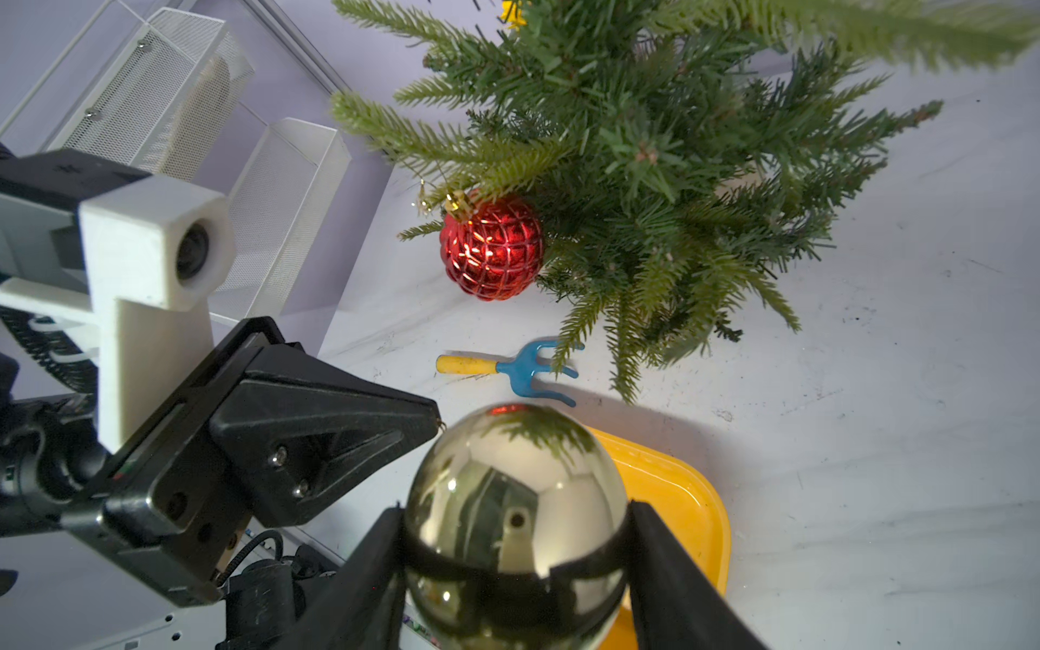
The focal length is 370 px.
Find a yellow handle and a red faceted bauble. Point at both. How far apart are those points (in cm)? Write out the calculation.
Yellow handle: at (449, 364), depth ≈ 53.3 cm
Red faceted bauble: at (489, 245), depth ≈ 18.3 cm
Difference in the image plane ≈ 12.6 cm
Depth difference = 53.3 - 18.3 = 35.0 cm
Straight-line distance = √(difference in the image plane² + depth difference²) = √(12.6² + 35.0²) = 37.2 cm
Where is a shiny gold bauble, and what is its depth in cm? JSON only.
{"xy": [518, 502], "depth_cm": 7.9}
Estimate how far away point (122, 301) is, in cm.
11.4
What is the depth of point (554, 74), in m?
0.141
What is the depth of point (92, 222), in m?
0.102
